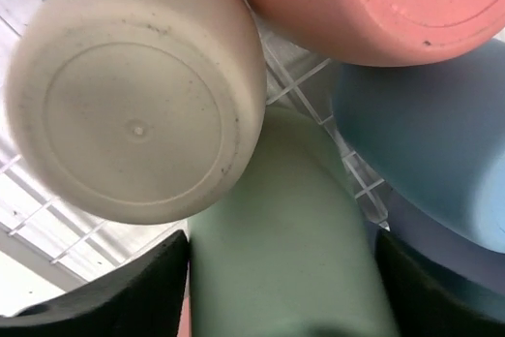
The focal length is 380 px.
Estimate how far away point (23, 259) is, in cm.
23.3
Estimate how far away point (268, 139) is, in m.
0.15
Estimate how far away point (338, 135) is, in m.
0.23
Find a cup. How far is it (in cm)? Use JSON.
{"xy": [136, 81], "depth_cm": 7.7}
